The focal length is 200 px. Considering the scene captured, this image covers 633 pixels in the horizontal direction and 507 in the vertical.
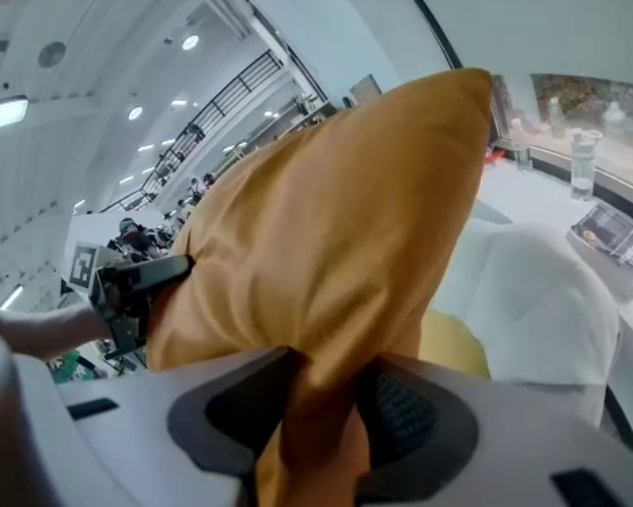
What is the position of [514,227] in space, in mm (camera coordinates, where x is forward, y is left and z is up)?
(433, -555, 70)

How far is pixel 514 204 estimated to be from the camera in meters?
0.535

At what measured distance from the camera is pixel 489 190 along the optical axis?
2.112ft

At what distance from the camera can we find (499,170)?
66.3cm

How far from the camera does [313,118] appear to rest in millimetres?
1795

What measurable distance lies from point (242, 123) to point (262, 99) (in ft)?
3.504

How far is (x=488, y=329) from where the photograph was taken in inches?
18.76

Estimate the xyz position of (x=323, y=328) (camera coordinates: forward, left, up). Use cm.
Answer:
(10.5, -0.4, -3.9)

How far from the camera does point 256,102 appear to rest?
5845mm

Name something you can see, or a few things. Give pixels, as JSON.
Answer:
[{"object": "cushion", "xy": [330, 219]}]

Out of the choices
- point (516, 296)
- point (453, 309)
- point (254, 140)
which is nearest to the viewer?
point (516, 296)

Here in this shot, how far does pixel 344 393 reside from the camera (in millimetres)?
104

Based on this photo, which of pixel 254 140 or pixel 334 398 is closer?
pixel 334 398

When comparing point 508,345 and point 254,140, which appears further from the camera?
point 254,140

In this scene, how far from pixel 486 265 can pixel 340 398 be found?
0.639 meters

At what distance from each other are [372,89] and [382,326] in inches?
54.60

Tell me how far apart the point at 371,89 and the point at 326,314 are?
1395 millimetres

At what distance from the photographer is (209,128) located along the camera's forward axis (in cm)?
626.5
